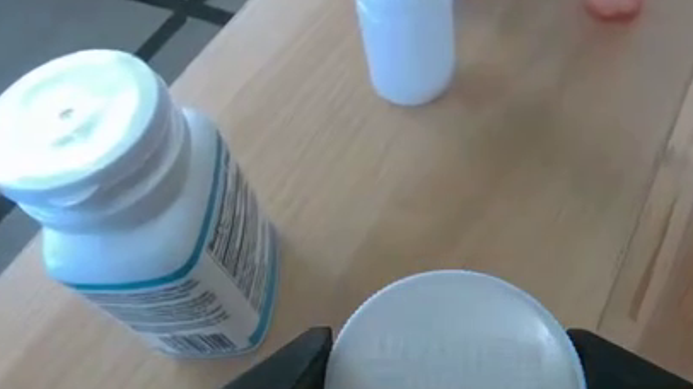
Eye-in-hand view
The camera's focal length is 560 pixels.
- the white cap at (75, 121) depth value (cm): 11
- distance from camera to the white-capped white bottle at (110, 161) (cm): 11
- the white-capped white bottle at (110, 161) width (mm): 51
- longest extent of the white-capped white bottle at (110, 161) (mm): 89
